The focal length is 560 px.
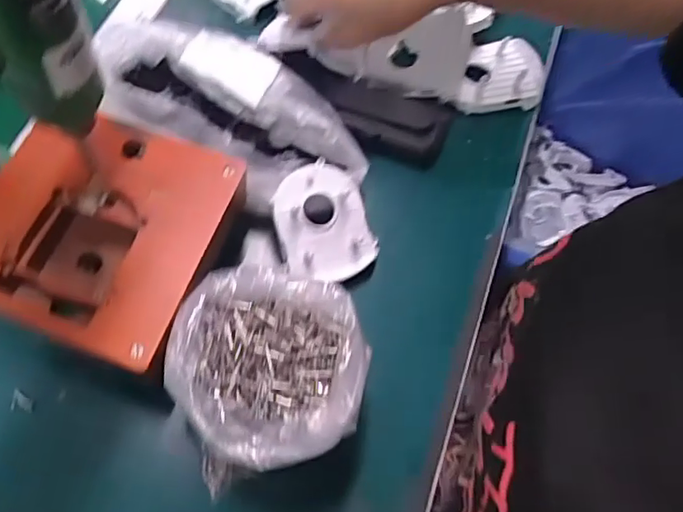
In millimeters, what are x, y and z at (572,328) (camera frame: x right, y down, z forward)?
(99, 32, 275)

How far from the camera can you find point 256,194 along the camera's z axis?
400mm

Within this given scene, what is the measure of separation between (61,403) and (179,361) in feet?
0.372

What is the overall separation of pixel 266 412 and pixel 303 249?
5.31 inches

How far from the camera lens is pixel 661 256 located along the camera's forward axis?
0.892 ft

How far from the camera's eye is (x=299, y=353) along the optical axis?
1.028 feet

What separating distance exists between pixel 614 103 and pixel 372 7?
22.72 inches

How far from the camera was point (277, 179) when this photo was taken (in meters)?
0.405

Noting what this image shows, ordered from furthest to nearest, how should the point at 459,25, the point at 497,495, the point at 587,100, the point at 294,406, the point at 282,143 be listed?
1. the point at 587,100
2. the point at 459,25
3. the point at 282,143
4. the point at 294,406
5. the point at 497,495

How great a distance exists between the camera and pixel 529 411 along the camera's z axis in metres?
0.269

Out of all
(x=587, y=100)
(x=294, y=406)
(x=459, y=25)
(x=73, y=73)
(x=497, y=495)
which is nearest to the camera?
(x=73, y=73)

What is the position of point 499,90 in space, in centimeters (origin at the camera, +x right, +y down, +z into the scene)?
(12.5, -13.7, 49.2)

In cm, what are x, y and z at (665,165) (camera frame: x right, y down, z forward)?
(45.6, -13.3, 91.4)

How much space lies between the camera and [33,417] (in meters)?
0.341

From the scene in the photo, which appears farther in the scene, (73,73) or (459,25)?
(459,25)

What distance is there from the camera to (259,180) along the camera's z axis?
40.2 cm

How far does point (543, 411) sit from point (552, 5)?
11.91 inches

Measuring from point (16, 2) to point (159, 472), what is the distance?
28.1 centimetres

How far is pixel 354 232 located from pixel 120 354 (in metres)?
0.182

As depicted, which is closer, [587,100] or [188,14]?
[188,14]

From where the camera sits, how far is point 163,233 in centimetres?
34.0

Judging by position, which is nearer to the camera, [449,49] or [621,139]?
[449,49]

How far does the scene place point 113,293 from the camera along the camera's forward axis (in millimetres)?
319
